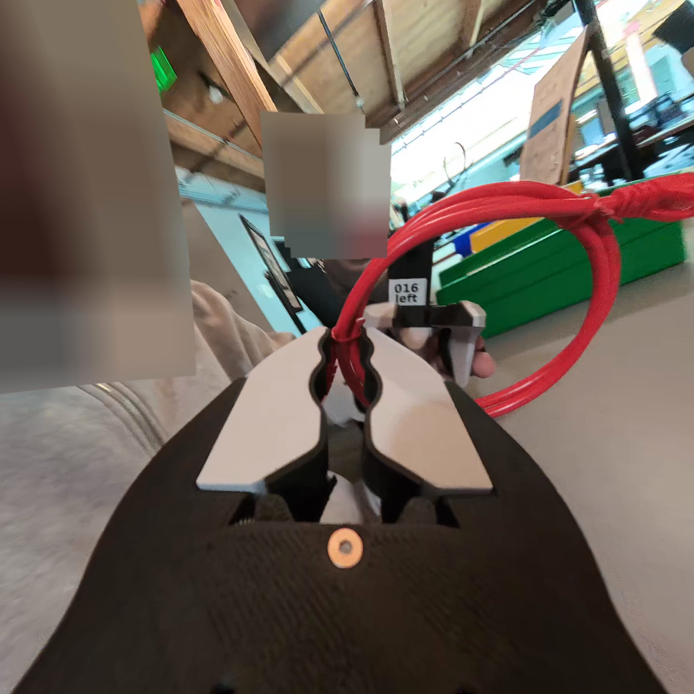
The difference in camera distance, the point at [325, 291] minus the green bin at [544, 278], is 93.0 centimeters.
The actual distance between the point at [310, 690] and the green bin at [544, 278] is close to 45.8 centimeters.
From the point at [610, 141] to the point at [96, 547] it is 515.0 centimeters.
The actual distance between the point at [177, 117] and the point at [325, 291] is close to 353.7 centimeters.
Looking through the camera, the point at [610, 141] is about 337.6 centimeters away.
In camera coordinates, the point at [524, 46] has a depth of 471.0 centimeters.
